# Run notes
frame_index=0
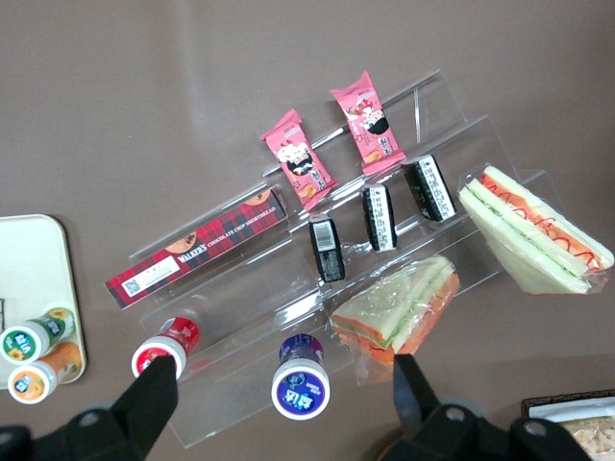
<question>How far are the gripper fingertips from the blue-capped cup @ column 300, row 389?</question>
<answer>21 cm</answer>
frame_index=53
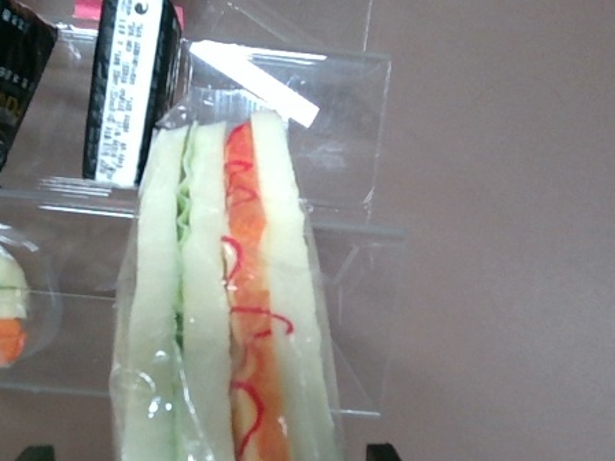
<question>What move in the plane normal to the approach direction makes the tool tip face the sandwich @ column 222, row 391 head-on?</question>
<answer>0 cm to the right, 3 cm up</answer>
